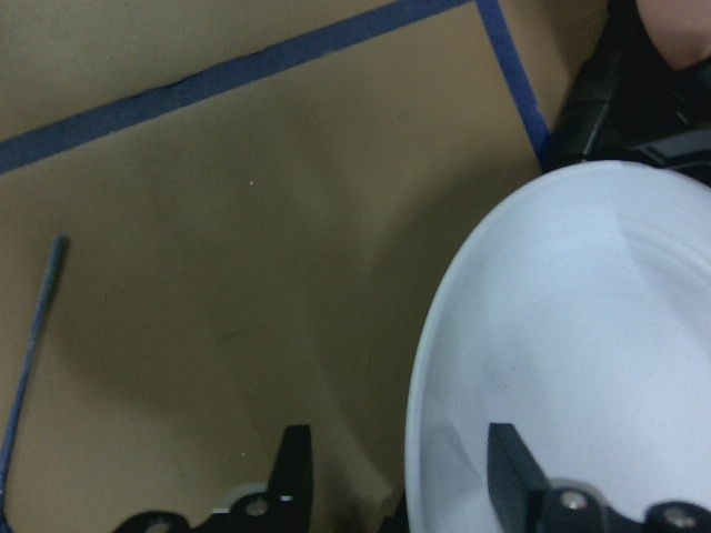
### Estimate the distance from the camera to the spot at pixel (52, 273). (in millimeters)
169 millimeters

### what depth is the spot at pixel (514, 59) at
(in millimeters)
208 millimeters

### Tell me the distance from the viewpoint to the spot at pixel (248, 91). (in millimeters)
185 millimeters

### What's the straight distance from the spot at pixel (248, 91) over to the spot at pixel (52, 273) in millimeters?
91 millimeters

